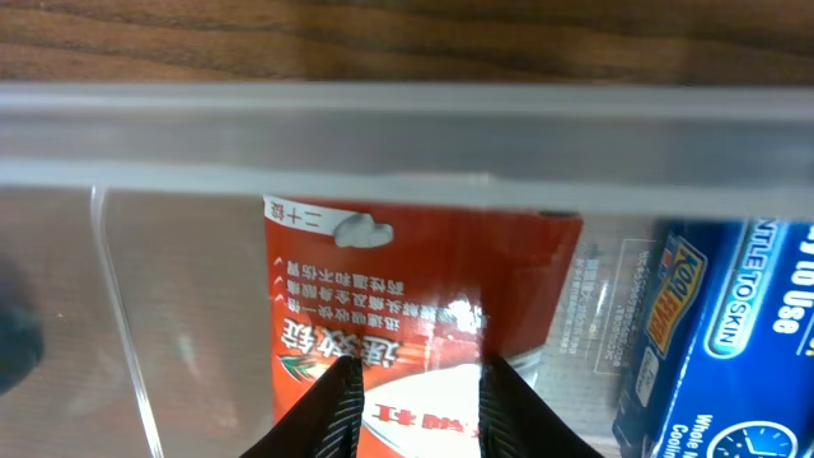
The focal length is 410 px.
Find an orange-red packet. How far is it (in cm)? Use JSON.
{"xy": [413, 286], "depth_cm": 9.1}
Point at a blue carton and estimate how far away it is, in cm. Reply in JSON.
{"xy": [716, 402], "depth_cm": 10.1}
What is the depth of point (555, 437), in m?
0.059
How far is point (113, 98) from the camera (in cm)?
12.8
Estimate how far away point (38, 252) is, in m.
0.155
